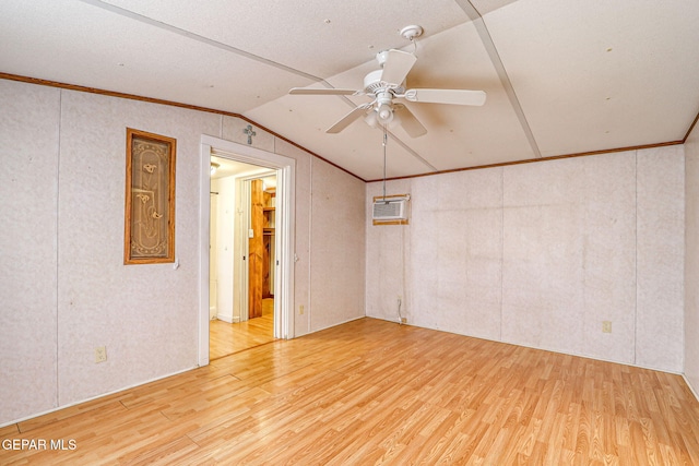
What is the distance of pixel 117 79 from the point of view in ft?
8.18

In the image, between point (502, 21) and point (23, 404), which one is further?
point (23, 404)

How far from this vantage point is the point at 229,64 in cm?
240

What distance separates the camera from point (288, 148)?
4.17m

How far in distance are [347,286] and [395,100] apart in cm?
323

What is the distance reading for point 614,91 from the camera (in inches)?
95.7

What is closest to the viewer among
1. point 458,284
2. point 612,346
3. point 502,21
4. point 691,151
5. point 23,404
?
point 502,21

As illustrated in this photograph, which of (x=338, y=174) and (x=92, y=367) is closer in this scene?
(x=92, y=367)

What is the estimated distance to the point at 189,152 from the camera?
321cm

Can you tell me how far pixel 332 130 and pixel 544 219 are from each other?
2.83 meters

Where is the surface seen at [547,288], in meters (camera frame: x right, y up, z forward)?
(2.33, -0.66, 3.87)

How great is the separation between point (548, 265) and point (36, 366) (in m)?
4.87

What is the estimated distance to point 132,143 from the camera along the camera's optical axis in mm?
2852

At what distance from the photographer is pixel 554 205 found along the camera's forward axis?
3.85 meters

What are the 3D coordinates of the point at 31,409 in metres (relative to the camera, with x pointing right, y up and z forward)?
(-2.27, -1.26, 2.35)

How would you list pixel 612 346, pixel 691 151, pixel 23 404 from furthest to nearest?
pixel 612 346 > pixel 691 151 > pixel 23 404

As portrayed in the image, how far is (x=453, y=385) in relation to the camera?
2.93 meters

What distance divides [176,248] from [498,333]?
3.88 m

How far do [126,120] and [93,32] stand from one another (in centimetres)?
101

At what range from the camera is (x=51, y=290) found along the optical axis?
245cm

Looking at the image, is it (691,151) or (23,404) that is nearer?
(23,404)

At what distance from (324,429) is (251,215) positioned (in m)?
3.75

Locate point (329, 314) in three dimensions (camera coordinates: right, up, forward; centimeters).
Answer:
(-29, -119, 479)
